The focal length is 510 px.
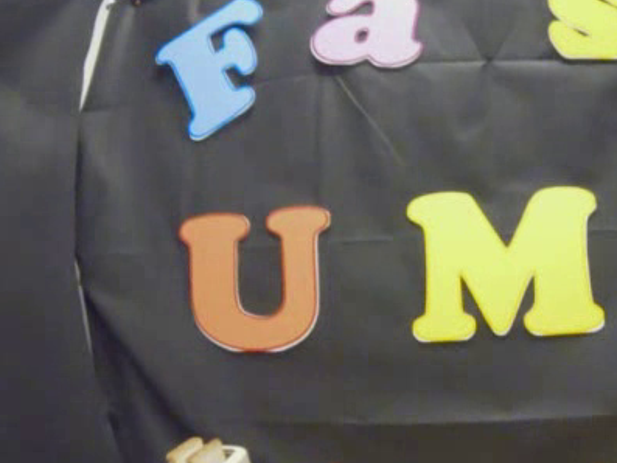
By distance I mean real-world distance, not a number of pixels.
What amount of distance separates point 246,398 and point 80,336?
0.39 m

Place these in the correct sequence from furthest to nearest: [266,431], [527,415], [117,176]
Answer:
1. [117,176]
2. [266,431]
3. [527,415]

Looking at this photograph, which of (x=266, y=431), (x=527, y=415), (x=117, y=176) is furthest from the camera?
(x=117, y=176)

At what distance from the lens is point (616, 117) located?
2.673ft

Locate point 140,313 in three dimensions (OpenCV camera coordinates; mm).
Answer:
(-359, 175, 989)

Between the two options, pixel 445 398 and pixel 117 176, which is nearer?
pixel 445 398

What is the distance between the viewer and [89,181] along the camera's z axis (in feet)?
3.36

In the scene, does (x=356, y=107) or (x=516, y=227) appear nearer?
(x=516, y=227)

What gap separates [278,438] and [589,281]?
2.295ft

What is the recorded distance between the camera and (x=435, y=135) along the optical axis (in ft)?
2.99

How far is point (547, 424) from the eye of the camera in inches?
29.92

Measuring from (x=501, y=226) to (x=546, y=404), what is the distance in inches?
15.24

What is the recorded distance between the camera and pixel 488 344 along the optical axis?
82.8cm

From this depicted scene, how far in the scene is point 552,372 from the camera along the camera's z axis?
779 millimetres

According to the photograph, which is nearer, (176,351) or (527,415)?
(527,415)

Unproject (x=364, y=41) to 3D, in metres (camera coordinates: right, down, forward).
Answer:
(0.088, -0.451, 0.977)

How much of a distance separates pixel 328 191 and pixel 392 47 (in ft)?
1.19

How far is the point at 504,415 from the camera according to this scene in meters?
0.79

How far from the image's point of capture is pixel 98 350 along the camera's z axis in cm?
96.7

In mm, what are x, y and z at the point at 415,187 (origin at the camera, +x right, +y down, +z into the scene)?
(196, -95, 911)

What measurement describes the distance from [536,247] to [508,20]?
0.55 metres

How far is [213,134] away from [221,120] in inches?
1.46

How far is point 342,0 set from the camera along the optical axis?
100.5cm
